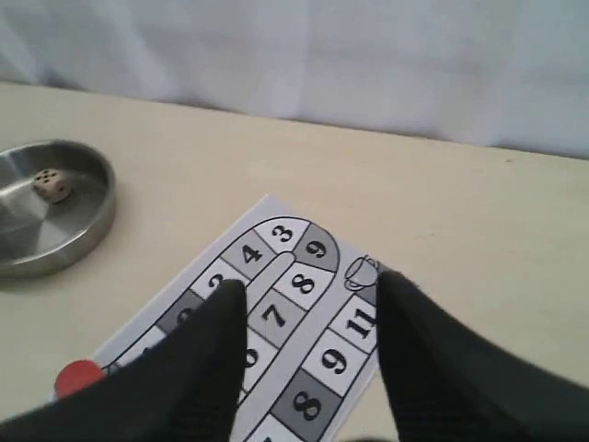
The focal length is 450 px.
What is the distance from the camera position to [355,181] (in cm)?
56.0

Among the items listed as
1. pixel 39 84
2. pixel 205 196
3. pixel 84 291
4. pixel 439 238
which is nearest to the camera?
pixel 84 291

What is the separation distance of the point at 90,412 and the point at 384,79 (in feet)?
1.81

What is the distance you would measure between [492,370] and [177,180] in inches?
20.66

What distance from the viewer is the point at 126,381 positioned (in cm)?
7.0

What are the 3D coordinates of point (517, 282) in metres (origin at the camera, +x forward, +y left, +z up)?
(0.464, -0.227, -0.080)

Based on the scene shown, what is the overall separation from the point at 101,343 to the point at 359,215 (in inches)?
11.63

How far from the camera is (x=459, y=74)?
1.758 feet

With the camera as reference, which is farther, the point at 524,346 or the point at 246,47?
the point at 246,47

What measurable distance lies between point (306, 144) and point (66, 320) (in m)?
0.35

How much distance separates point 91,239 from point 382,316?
42.9 centimetres

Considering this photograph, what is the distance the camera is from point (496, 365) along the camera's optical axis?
2.82 inches

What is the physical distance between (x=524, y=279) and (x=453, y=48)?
262 millimetres

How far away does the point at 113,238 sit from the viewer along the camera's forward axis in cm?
50.2

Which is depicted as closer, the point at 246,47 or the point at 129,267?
the point at 129,267

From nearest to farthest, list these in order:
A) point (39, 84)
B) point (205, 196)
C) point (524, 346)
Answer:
point (524, 346), point (205, 196), point (39, 84)

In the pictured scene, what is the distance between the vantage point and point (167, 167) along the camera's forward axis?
578mm

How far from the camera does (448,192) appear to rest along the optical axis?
547 mm

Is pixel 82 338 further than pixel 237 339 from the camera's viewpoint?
Yes

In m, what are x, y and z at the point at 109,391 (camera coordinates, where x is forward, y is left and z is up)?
(0.066, 0.027, -0.027)

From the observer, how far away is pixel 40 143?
0.54 m

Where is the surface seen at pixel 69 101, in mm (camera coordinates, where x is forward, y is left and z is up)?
(671, 329, 148)

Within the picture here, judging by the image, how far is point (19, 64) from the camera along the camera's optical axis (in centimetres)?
68.2
